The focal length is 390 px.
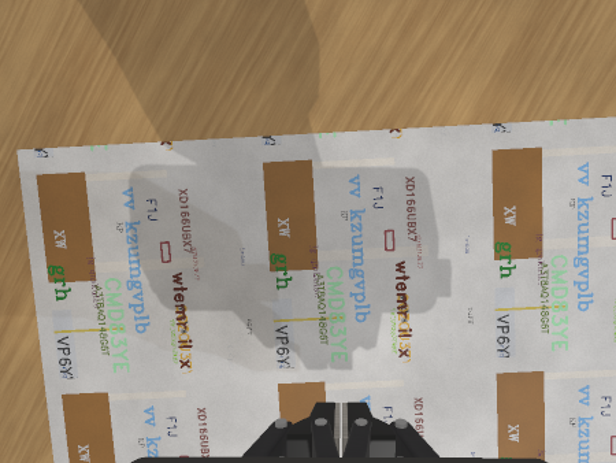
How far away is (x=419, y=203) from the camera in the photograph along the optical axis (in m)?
0.19

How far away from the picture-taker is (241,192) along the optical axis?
196 millimetres

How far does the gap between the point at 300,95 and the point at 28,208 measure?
0.14 m

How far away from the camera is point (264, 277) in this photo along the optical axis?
0.20 metres

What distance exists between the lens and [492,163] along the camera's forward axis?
184 millimetres

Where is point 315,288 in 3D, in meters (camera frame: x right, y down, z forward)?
(0.004, 0.029, 0.194)

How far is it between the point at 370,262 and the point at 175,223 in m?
0.10

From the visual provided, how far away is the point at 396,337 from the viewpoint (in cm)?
19.0

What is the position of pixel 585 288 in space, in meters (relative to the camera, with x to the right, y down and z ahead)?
(0.137, 0.028, 0.181)

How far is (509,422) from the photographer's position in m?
0.19

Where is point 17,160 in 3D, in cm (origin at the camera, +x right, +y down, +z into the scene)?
(-14.0, -3.3, 20.7)

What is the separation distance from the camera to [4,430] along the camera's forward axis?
211 mm

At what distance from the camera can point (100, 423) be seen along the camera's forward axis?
206 mm

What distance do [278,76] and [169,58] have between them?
5.3cm

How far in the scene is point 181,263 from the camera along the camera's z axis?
7.88 inches
